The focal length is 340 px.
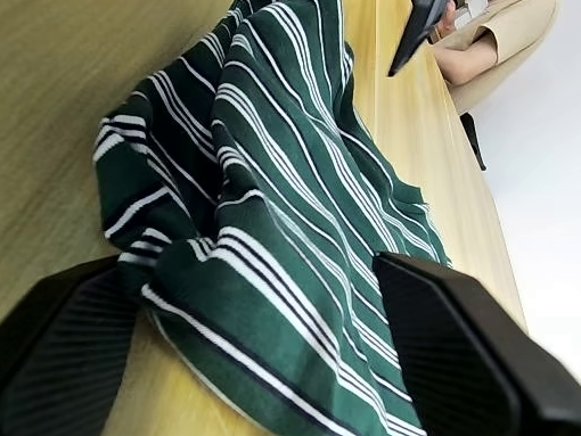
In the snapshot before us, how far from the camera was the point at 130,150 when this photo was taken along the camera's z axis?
101 mm

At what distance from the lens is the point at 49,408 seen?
56mm

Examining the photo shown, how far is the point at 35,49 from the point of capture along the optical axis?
0.331 ft

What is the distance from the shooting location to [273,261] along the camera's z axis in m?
0.10

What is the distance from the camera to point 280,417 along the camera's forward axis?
0.10 m

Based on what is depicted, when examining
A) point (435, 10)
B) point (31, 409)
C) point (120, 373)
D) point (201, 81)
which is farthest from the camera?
point (435, 10)

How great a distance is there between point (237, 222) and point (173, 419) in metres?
0.06

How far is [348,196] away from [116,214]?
5.87 inches

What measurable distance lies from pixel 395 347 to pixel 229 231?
5.2 centimetres

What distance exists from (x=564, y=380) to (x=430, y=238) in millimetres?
278

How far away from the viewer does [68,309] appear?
2.44 inches

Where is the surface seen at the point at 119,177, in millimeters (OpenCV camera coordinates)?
(-50, -12, 98)

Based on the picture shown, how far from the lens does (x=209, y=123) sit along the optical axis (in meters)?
0.14

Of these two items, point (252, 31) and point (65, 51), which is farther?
point (252, 31)

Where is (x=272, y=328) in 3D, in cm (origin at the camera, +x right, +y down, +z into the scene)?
(-0.5, 3.1, 9.6)

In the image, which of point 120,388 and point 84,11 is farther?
point 84,11

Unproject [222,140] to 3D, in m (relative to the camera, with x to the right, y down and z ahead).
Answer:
(-0.025, -0.028, 0.125)

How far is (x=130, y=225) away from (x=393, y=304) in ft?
0.24

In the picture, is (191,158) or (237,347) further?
(191,158)

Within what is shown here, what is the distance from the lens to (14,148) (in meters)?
0.09

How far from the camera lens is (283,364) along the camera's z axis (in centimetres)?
9.9

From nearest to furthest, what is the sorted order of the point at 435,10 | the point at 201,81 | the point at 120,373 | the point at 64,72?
the point at 120,373, the point at 64,72, the point at 201,81, the point at 435,10

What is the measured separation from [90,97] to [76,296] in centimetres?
7.5
